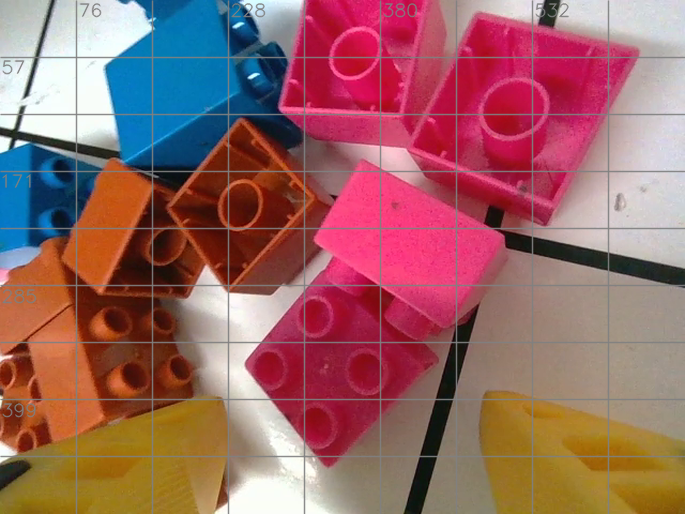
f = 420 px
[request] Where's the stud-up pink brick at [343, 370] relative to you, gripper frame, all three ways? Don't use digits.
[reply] Two millimetres to the left; ten millimetres up; four millimetres forward
